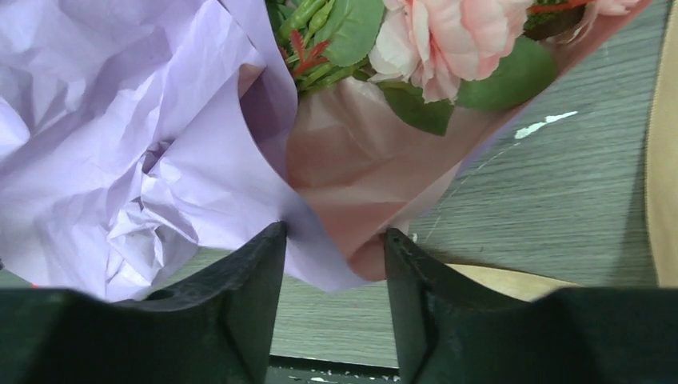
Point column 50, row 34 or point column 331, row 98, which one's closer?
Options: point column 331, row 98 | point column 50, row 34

point column 50, row 34

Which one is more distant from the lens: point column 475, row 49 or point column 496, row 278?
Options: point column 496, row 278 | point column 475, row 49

point column 496, row 278

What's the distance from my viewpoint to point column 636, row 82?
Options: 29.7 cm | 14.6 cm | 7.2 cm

14.6 cm

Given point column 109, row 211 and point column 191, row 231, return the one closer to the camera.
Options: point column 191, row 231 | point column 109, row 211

point column 191, row 231

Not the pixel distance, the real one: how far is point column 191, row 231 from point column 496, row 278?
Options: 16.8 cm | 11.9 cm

16.8 cm

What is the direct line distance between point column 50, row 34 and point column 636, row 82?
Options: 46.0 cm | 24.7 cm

24.7 cm

